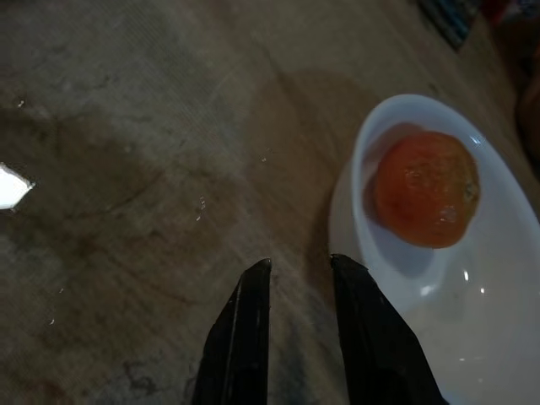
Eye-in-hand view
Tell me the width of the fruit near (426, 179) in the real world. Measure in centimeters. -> 5.2 centimeters
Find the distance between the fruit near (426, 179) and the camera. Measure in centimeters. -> 16.5 centimeters
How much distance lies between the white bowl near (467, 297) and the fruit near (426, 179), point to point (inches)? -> 3.8 inches
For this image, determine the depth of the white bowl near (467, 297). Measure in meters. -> 0.210 meters
